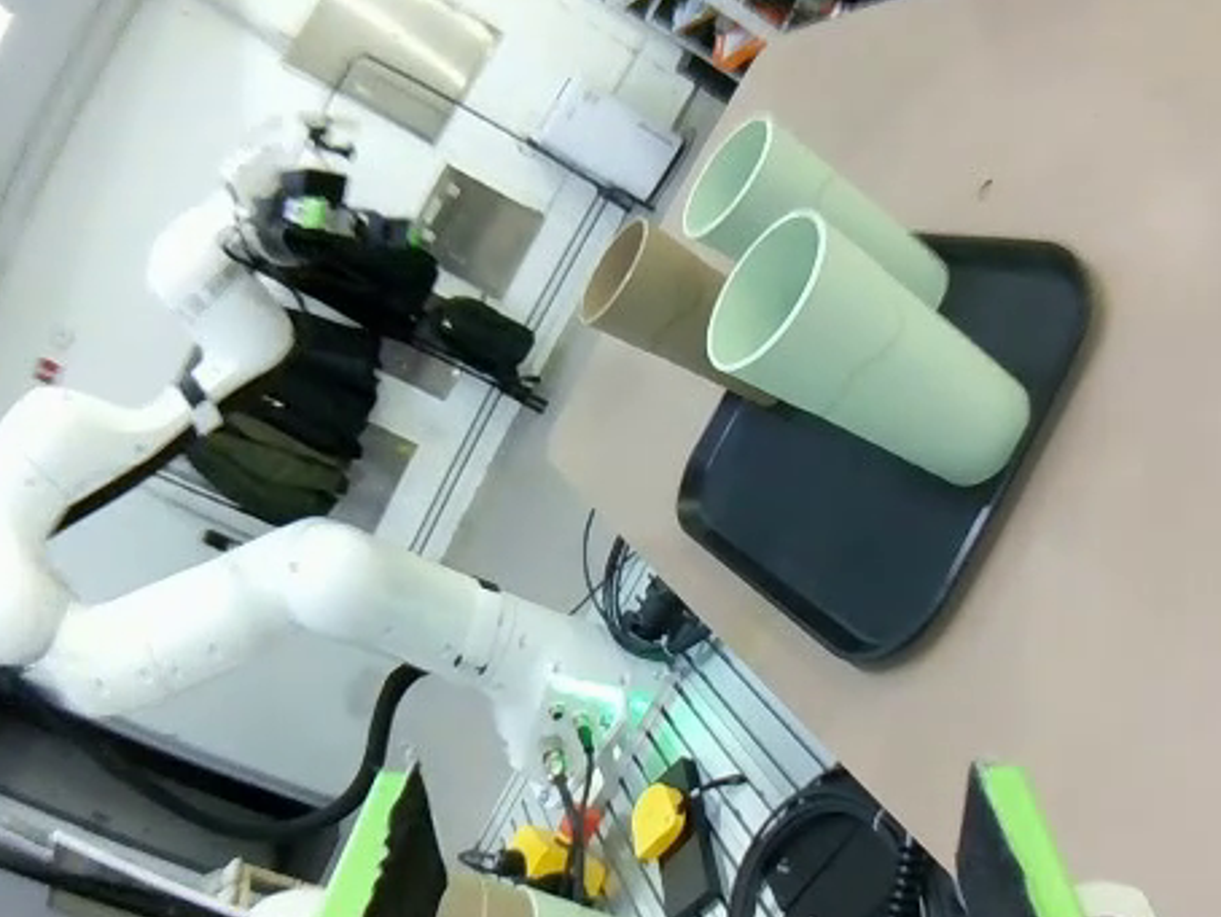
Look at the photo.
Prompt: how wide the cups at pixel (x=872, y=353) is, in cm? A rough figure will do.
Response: about 7 centimeters

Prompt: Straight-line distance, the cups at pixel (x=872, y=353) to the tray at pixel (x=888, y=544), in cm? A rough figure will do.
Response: about 15 centimeters

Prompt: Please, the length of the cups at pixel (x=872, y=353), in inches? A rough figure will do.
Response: about 7 inches

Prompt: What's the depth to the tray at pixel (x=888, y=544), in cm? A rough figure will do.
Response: about 56 centimeters

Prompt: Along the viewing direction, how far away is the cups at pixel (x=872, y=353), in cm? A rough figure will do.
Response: about 44 centimeters

